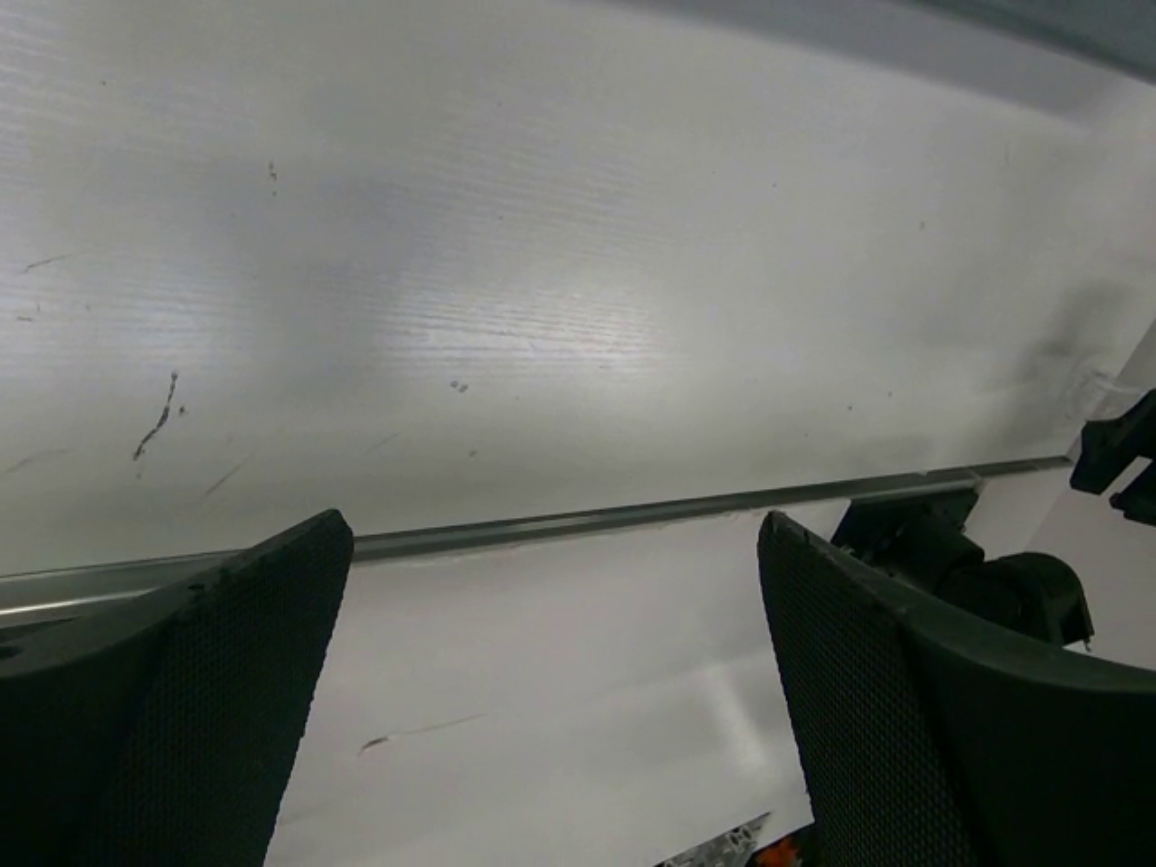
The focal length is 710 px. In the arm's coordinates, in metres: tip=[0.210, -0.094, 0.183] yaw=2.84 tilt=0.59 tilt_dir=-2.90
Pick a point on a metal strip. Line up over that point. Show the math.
Metal strip: at (33, 596)
Spot straight below the gripper: (343, 264)
Offset right in the picture ≈ -0.144 m
Offset up in the picture ≈ -0.112 m
Picture right, in the arm's axes = (cos(yaw), sin(yaw)) = (cos(2.84), sin(2.84)) = (-0.955, 0.297)
Picture up, in the arm's axes = (-sin(yaw), cos(yaw)) = (-0.297, -0.955)
Move = offset right × picture right + offset up × picture up = -0.144 × (-0.955, 0.297) + (-0.112) × (-0.297, -0.955) = (0.171, 0.064) m
Goal = tip + move = (0.210, -0.094) + (0.171, 0.064) = (0.381, -0.030) m
Distance to move = √(0.171² + 0.064²) = 0.183 m
Lined up already (within 0.02 m)? 0.183 ≥ 0.02, so no
